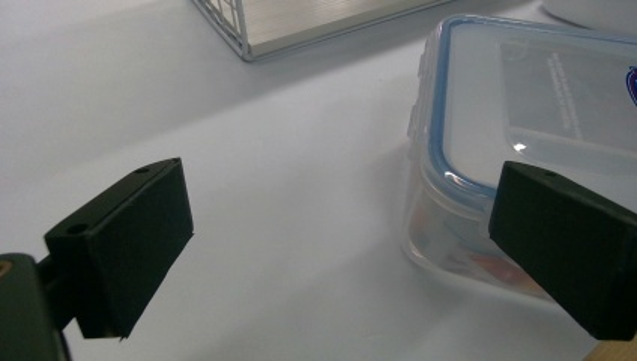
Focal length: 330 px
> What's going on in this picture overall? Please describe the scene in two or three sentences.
Two dark gripper fingers are held open above a plain white surface. On the right sits a see-through container with a lid, and at the top is the corner of a white wire-sided tray with a pale wooden-looking base. Soft shadows fall across the mostly empty surface.
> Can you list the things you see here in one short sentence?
I see a clear lidded container, part of a white wire-sided basket or tray, and two dark gripper fingers over a white surface.
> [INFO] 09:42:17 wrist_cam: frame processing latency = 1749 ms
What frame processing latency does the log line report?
1749 ms
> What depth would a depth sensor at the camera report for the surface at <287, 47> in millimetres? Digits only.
262
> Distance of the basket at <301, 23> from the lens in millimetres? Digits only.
268
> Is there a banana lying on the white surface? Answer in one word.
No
